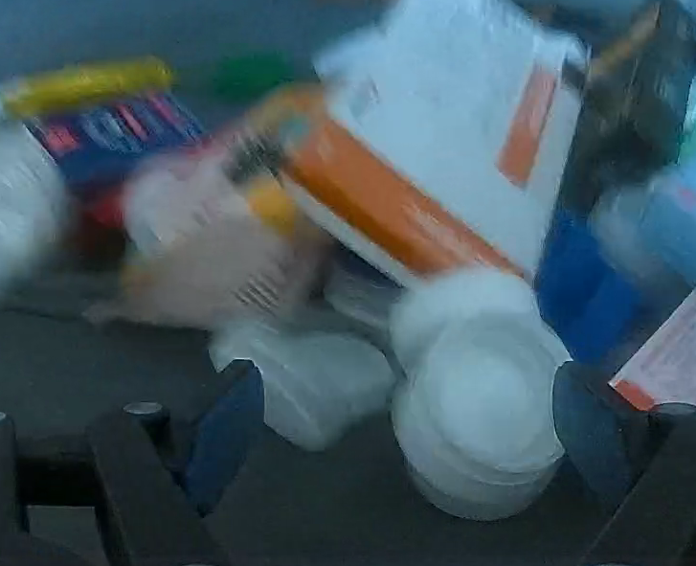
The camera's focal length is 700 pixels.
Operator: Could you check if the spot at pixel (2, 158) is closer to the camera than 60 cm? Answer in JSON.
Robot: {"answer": true}
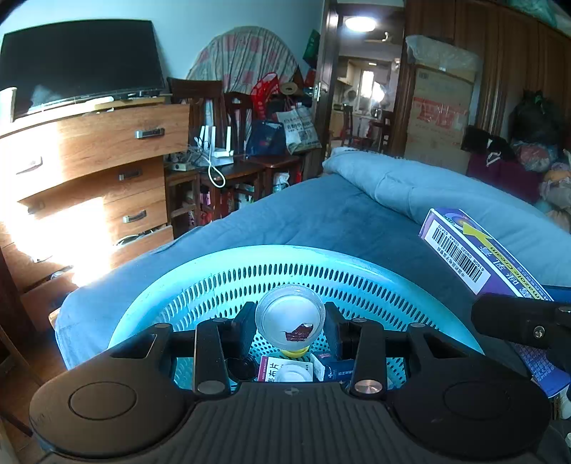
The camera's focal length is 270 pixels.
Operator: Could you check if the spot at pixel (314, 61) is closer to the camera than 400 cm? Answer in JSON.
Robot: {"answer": true}
